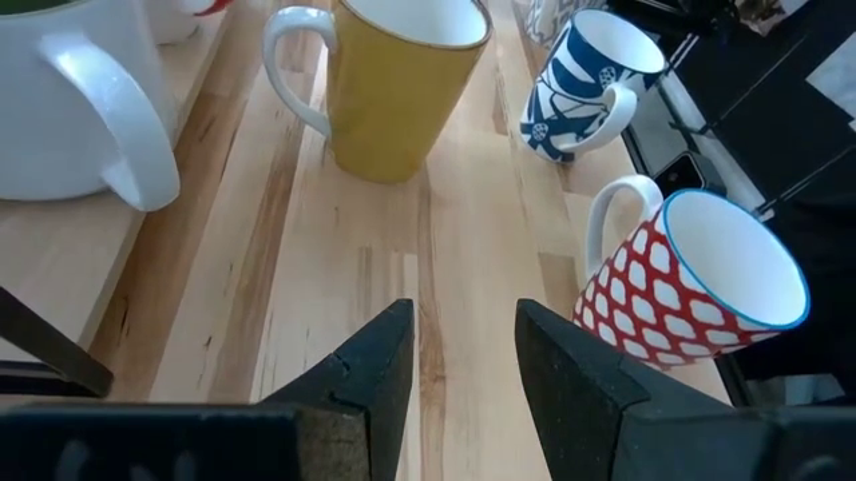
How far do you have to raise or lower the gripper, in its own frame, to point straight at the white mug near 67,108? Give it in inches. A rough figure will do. up by 2
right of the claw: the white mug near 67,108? No
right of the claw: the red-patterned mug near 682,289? Yes
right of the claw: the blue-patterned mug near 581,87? Yes
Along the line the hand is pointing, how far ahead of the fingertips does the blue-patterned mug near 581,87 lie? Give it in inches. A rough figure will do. 10
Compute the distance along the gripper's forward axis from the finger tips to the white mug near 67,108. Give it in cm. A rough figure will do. 6
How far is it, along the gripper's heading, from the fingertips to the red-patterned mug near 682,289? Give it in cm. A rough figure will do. 9
